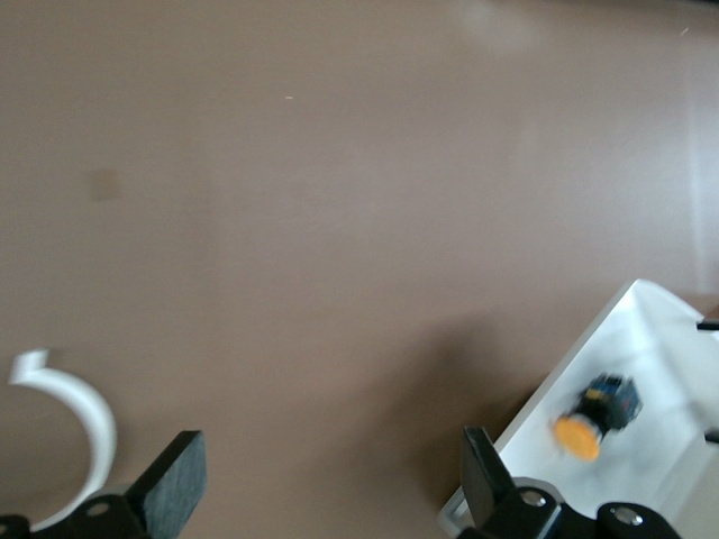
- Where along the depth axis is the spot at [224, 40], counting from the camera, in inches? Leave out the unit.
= 18
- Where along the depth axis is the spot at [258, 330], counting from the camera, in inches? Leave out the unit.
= 19
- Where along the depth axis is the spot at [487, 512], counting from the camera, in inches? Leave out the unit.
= 5
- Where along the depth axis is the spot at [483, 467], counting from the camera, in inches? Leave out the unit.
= 5
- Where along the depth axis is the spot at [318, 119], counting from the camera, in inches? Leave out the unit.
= 20
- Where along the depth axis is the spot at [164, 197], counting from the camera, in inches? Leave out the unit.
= 17
